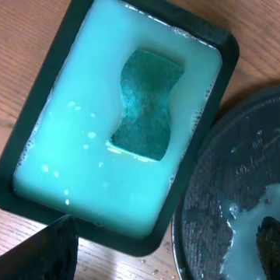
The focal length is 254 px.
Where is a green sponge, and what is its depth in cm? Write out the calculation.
Pixel: (147, 101)
Edge pixels: (136, 153), (156, 54)
Size in pixels = √((156 − 136)² + (153 − 54)²) = 101 px
Real size ≈ 11.4 cm
Distance = focal length × real size / size in pixels = 254 × 11.4 / 101 = 28.7 cm
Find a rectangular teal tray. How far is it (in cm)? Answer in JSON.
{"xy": [65, 168], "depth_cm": 29.2}
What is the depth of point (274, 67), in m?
0.337
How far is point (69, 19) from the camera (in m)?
0.285
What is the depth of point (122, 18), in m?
0.299
